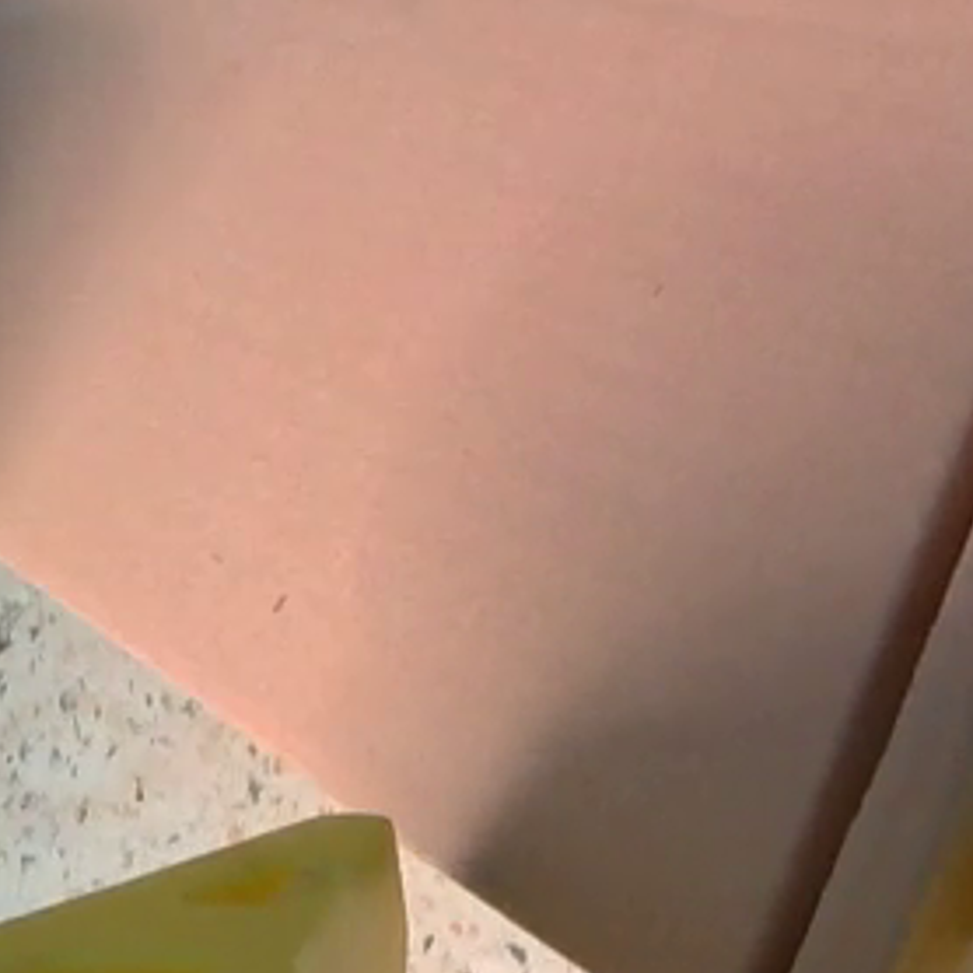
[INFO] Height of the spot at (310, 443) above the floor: 46mm
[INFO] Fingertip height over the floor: 43mm
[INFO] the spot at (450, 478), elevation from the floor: 46mm
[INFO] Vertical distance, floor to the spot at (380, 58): 44mm
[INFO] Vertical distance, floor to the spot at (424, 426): 46mm
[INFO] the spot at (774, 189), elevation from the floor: 44mm
